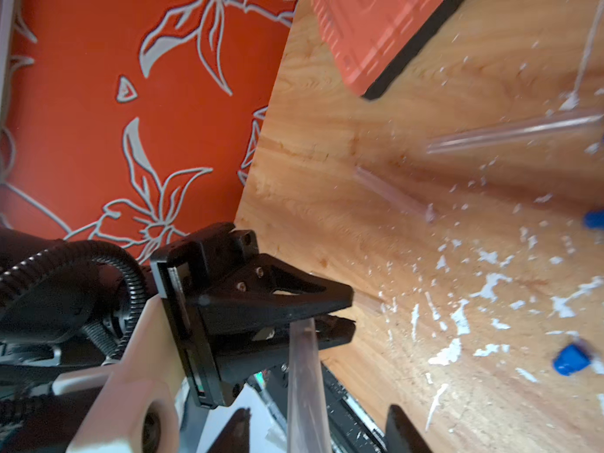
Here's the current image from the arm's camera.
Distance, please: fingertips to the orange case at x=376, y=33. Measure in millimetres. 401 millimetres
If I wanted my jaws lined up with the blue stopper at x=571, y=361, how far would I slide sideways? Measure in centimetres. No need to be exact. right: 18 centimetres
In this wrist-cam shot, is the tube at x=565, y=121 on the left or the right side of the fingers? right
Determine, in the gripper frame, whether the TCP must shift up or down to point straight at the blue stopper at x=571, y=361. down
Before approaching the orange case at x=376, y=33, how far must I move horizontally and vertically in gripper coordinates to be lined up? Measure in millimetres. right: 65 millimetres, up: 153 millimetres
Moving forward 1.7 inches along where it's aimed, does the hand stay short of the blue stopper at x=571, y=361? yes
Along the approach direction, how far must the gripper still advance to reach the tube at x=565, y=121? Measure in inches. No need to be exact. 8 inches
